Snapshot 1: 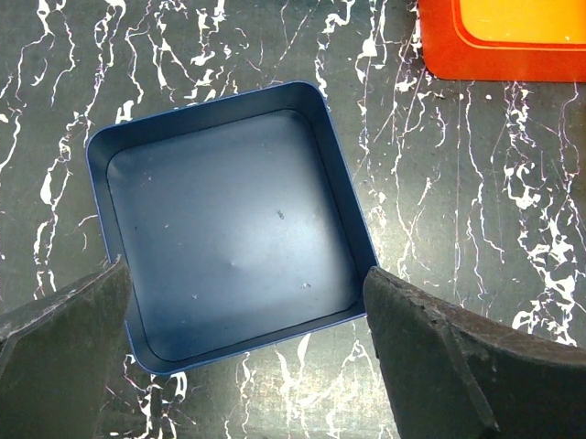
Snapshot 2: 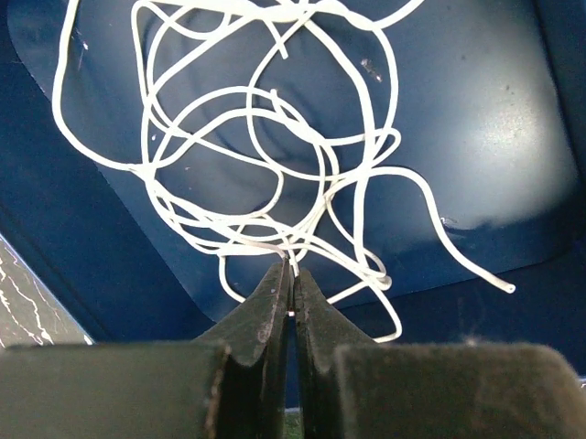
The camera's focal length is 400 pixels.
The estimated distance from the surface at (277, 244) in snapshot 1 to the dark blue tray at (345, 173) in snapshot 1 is 0.083 meters.
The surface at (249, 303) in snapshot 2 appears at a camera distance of 0.103 meters.
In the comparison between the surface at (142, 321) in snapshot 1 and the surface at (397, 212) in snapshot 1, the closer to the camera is the surface at (142, 321) in snapshot 1.
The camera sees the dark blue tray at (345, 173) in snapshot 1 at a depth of 0.306 meters.
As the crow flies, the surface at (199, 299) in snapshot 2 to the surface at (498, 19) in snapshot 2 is 0.182 meters.
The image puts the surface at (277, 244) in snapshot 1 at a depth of 0.338 meters.
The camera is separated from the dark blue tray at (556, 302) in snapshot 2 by 0.130 meters.
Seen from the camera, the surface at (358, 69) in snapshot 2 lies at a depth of 0.136 meters.
